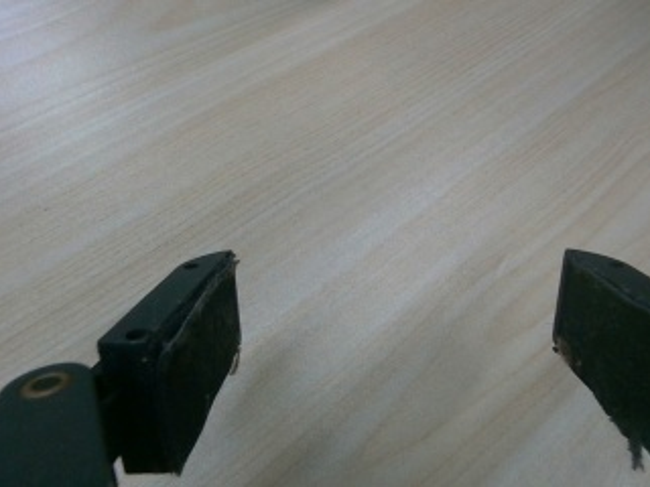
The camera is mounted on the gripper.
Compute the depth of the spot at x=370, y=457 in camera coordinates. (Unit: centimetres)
11.0

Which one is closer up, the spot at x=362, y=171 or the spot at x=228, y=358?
spot at x=228, y=358

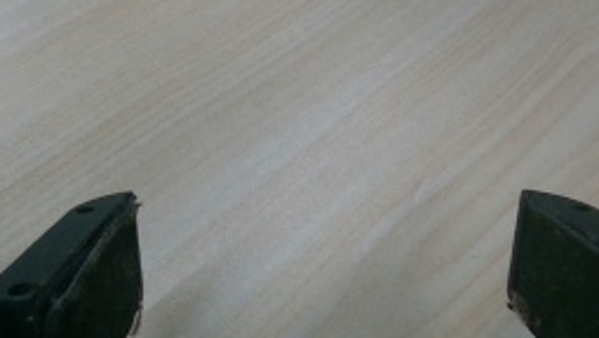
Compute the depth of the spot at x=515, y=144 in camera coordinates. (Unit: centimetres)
15.0

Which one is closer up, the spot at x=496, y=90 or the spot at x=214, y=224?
spot at x=214, y=224

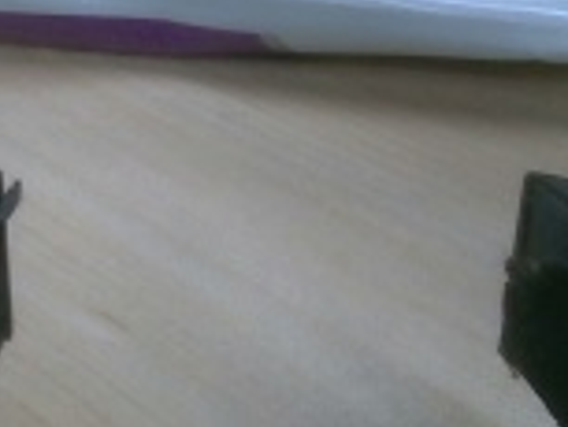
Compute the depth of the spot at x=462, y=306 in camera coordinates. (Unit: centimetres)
14.6

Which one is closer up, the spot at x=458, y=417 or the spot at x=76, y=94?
spot at x=458, y=417

